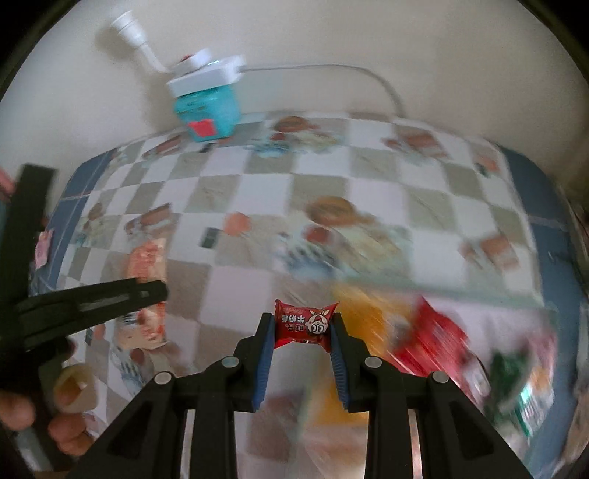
**Question:** What's the camera depth reading for the spot at pixel (380,162), in metres? Just the number.
**Answer:** 0.255

**Question:** distance from camera to the spot at pixel (144,359), in metres? Just the number.
**Answer:** 0.189

**Question:** I want to know how far the spot at pixel (389,375) is from the camera. In metres, please. Just the number.
**Answer:** 0.065

**Question:** Find how much deeper the spot at pixel (425,334) is than the spot at pixel (323,328) in this image. In metres, please. Just the number.
**Answer:** 0.030

**Question:** Compute the depth of the spot at pixel (243,161) in camera coordinates. In metres, please. Just the number.
**Answer:** 0.278

**Question:** Depth of the spot at pixel (423,325) from the viewer, in metres? Just the number.
**Answer:** 0.143

**Question:** Taking depth into account, what's the distance between the spot at pixel (380,162) and the spot at pixel (425,334), in metres? Just the number.
**Answer:** 0.212

